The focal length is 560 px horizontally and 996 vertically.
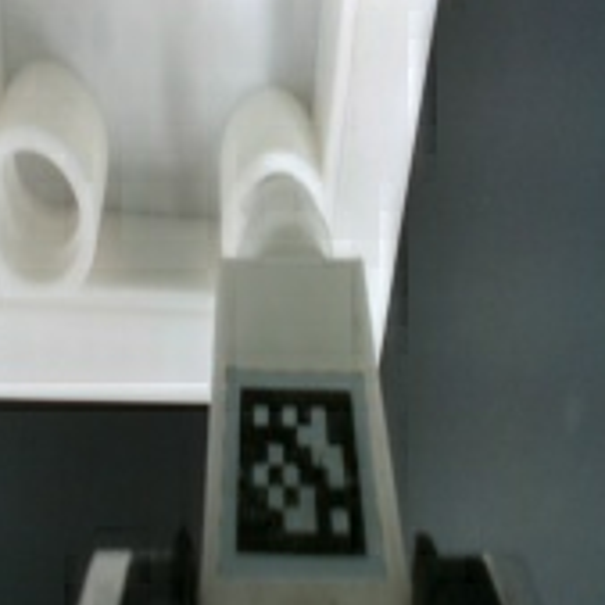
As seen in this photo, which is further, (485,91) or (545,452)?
(545,452)

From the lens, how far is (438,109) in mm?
194

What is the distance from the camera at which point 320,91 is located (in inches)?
6.78

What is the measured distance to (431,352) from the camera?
0.757ft

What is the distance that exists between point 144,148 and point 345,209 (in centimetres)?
6.6

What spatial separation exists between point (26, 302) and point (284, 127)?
0.083 m

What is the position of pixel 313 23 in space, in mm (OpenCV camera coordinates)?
(3, -49, 176)

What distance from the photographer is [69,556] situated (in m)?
0.241

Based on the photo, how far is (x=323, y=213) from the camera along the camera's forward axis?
0.556 feet

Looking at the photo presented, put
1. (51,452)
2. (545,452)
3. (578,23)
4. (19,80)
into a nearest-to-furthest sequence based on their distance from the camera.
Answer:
(19,80) < (578,23) < (51,452) < (545,452)

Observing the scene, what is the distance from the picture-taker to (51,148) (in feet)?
0.495

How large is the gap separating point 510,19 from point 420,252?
5.4 centimetres

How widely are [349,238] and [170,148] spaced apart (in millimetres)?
61

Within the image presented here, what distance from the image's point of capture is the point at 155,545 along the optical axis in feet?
0.806

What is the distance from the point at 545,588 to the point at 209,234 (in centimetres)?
20.7

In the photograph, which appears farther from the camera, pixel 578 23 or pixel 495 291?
pixel 495 291

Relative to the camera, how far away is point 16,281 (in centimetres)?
16.3

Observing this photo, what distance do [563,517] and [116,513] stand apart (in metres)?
0.205

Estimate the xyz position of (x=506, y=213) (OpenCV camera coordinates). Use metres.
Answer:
(0.075, -0.019, 0.213)

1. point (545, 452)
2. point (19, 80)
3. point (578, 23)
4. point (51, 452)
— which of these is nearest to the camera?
point (19, 80)

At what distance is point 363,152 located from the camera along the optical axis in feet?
0.539

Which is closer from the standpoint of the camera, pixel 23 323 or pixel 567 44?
pixel 23 323

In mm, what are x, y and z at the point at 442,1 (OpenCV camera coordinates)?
(44, -54, 182)
